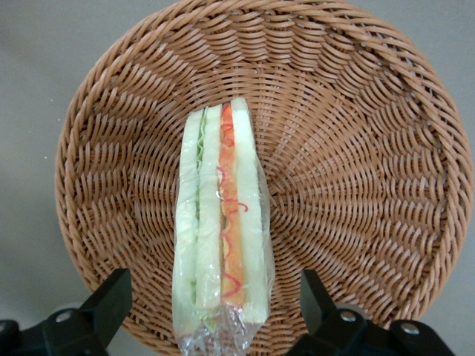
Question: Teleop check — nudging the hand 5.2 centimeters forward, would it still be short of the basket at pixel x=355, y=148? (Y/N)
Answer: Y.

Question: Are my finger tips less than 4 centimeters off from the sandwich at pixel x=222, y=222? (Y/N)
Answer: Y.

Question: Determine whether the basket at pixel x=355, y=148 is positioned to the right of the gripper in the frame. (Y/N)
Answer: Y.

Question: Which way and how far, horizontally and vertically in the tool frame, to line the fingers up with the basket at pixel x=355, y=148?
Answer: 10.5 centimeters to the right and 6.7 centimeters up.

